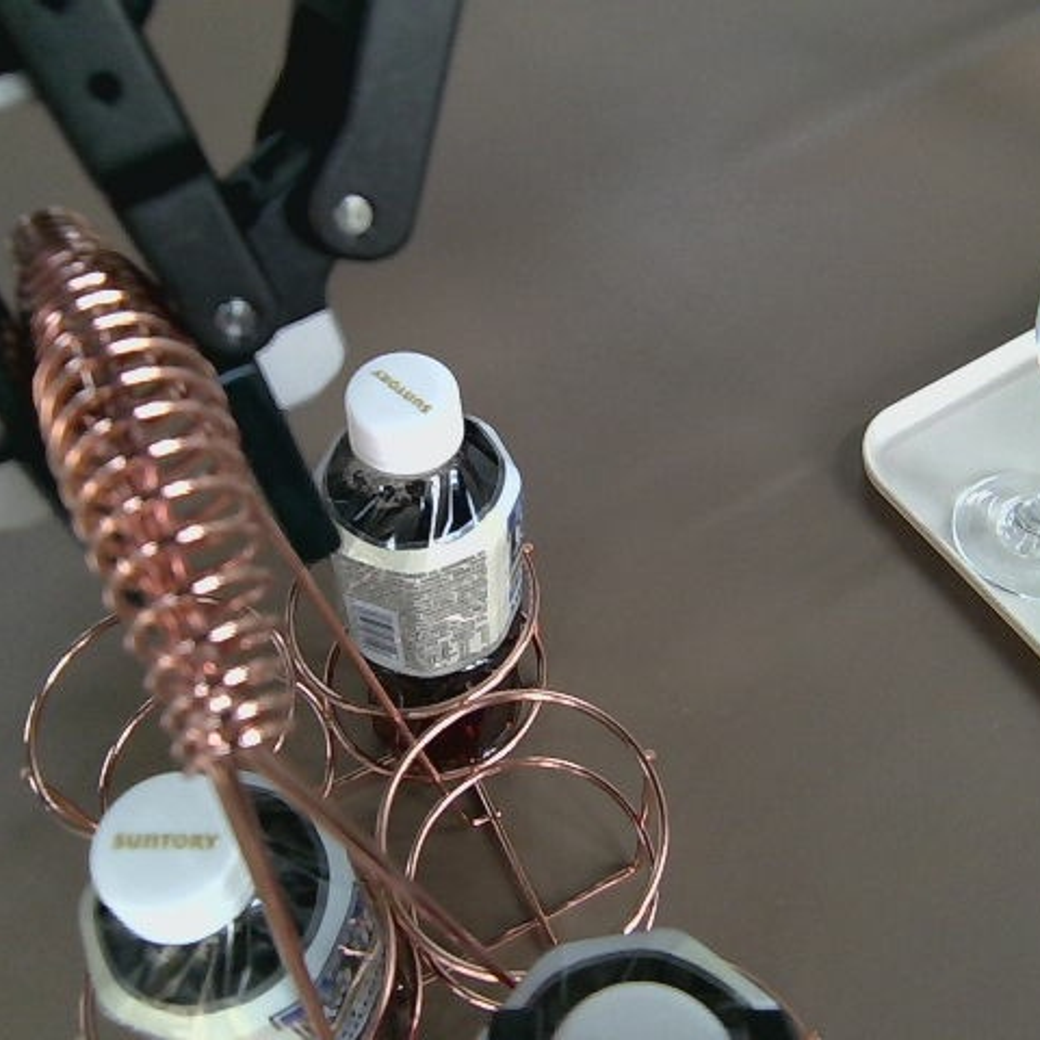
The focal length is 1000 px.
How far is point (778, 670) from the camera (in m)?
0.44
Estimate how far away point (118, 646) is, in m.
0.47
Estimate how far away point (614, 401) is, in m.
0.53
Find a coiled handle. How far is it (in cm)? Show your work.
Pixel: (141, 499)
Edge pixels: (69, 512), (238, 446)
Span in the image = sqrt((238 - 69)^2 + (512 - 446)^2) = 181 px
Physical span ≈ 1.9 cm
Distance from the camera = focal length * physical span / span in the image = 1000 * 1.9 / 181 = 10.5 cm
